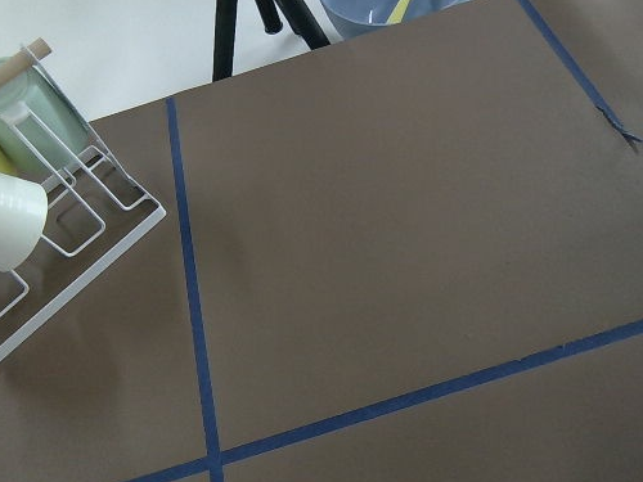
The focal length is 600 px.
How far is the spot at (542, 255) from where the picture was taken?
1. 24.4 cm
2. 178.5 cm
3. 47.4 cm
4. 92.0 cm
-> 3
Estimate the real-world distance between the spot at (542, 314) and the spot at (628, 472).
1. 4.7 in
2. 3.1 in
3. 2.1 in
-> 1
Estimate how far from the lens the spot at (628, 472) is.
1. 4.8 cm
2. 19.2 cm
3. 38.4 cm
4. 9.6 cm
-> 3
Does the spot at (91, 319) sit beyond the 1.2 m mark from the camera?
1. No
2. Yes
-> 1
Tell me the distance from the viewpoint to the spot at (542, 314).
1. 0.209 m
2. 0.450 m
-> 2
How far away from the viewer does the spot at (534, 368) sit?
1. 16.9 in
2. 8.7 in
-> 1
